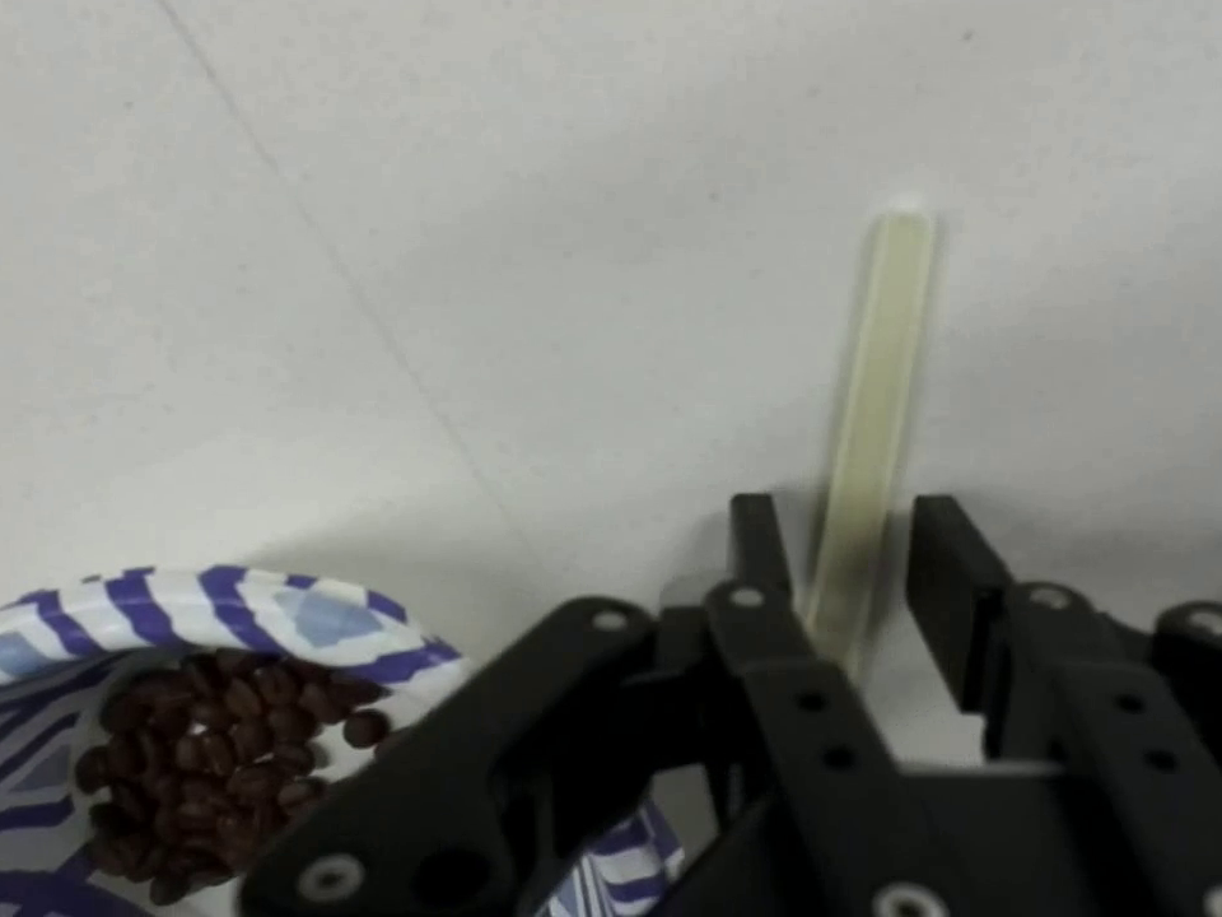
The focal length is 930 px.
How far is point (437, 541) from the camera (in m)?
0.179
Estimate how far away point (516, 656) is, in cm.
11.2
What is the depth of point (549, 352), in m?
0.163
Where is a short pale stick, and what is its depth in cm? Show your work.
Position in the image: (885, 382)
Endpoints: (832, 434), (906, 447)
Apparent size = √((906 - 832)² + (447 - 434)²) = 75 px
True size ≈ 1.4 cm
Depth = focal length × true size / apparent size = 930 × 1.4 / 75 = 17.4 cm
